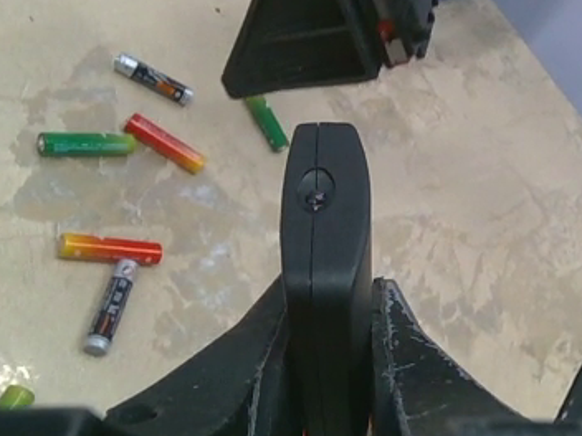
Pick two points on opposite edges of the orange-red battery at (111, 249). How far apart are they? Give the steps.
Real size ≈ 4.3 cm
Edges: (57, 244), (161, 254)
Size in pixels = √((161 − 57)² + (254 − 244)²) = 104 px
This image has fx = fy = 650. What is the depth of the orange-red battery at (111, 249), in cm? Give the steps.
Distance from the camera = focal length × real size / size in pixels = 650 × 4.3 / 104 = 26.9 cm
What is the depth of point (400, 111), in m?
0.502
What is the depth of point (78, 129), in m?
0.307
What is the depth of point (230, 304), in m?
0.311
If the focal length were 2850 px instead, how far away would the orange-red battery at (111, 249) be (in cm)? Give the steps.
Distance from the camera = focal length × real size / size in pixels = 2850 × 4.3 / 104 = 117.8 cm
